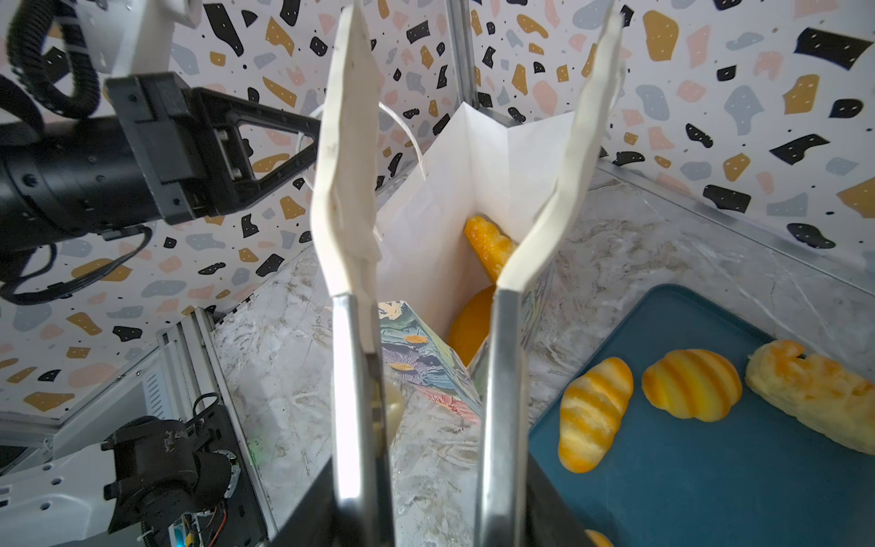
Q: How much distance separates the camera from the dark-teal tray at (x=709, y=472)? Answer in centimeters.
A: Estimated at 31.2 cm.
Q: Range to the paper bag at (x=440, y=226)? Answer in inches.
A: Depth: 11.8 in.
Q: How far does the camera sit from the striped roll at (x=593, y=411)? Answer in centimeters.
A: Roughly 33.5 cm.
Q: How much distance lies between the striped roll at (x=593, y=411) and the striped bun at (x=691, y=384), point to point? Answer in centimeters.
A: Just about 10.1 cm.
